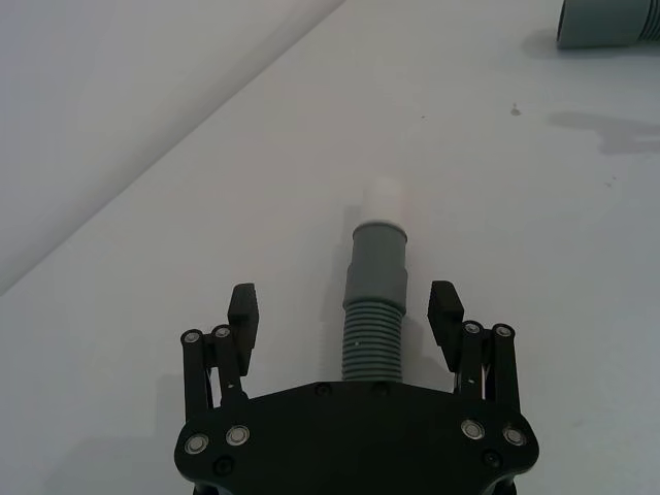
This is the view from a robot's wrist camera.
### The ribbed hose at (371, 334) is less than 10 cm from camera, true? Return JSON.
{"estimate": false}

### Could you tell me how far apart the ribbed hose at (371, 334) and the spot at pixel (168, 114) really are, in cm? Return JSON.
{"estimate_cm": 23.4}

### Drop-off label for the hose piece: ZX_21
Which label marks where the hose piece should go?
The hose piece should go to ZX_21.

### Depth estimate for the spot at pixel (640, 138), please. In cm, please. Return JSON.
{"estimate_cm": 20.6}

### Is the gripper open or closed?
The gripper is open.

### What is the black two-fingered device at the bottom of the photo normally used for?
It is used to grasp and hold objects.

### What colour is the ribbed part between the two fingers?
Grey-green

